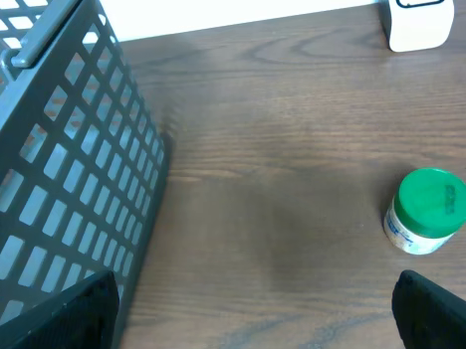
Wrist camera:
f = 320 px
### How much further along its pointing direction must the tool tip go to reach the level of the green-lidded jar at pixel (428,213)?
17.9 cm

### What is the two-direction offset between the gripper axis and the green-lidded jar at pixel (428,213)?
16.2 cm to the right, 9.1 cm down

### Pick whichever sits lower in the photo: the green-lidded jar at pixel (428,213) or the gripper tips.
the gripper tips

